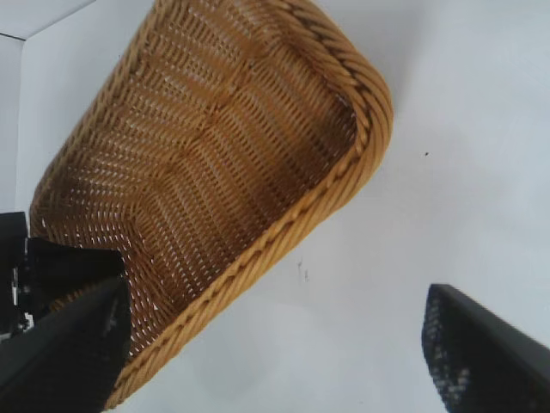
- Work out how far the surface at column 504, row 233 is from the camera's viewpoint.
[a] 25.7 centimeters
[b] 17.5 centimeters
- a
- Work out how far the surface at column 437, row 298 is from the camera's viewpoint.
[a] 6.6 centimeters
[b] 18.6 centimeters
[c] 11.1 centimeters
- c
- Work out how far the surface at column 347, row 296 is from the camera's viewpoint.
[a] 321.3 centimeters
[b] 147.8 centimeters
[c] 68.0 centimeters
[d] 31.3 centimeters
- d
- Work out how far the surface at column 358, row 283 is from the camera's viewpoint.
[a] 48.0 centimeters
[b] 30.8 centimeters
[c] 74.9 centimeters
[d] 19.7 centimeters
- b
